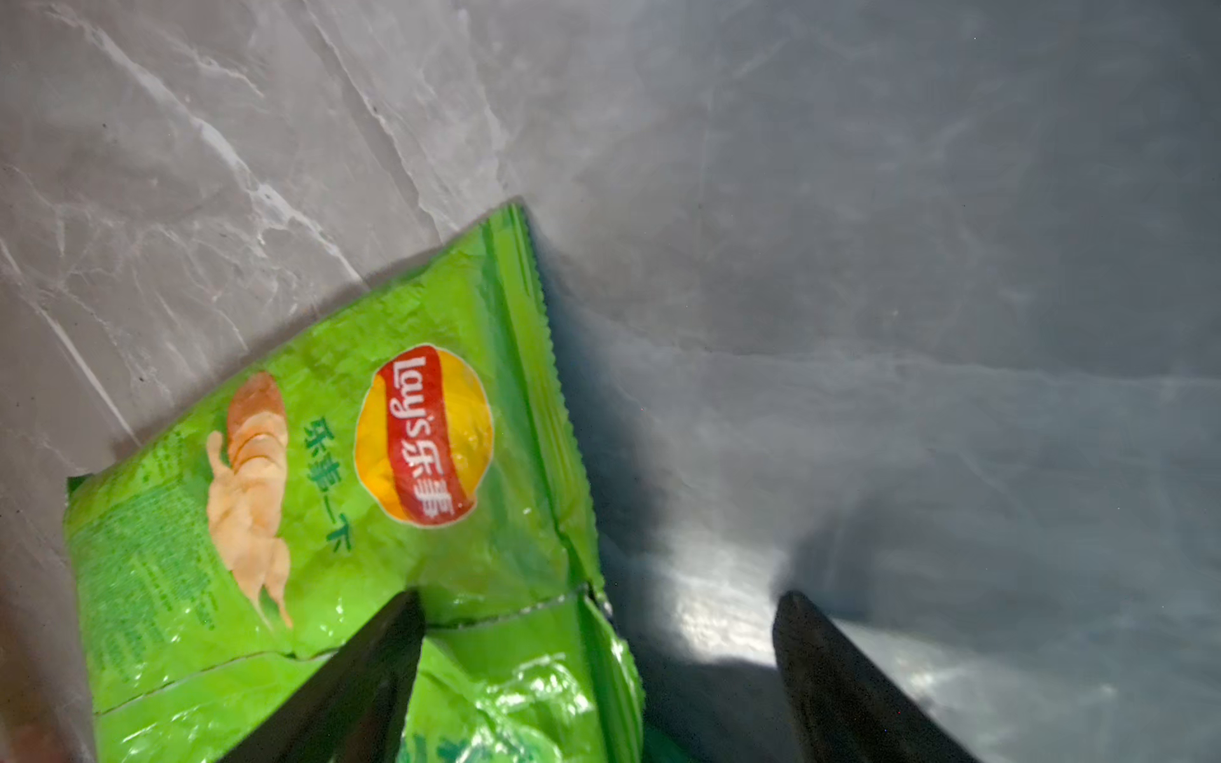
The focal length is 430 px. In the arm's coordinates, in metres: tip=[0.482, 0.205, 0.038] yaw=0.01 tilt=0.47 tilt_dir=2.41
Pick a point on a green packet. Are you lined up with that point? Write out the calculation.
Green packet: pixel (331, 494)
Going straight down, the gripper lands at: (591, 614)
Gap right in the image ≈ -0.069 m
Gap up in the image ≈ 0.018 m
Image right, in the arm's axes = (cos(yaw), sin(yaw)) = (cos(0.01), sin(0.01)) = (1.000, 0.010)
Image up, in the arm's axes = (-sin(yaw), cos(yaw)) = (-0.010, 1.000)
Move = gap right × image right + gap up × image up = -0.069 × (1.000, 0.010) + 0.018 × (-0.010, 1.000) = (-0.069, 0.017) m
Goal = tip + move = (0.482, 0.205) + (-0.069, 0.017) = (0.413, 0.222) m
Length of the move = √((-0.069)² + 0.017²) = 0.071 m
Lined up (within 0.02 m)? 0.071 ≥ 0.02, so no
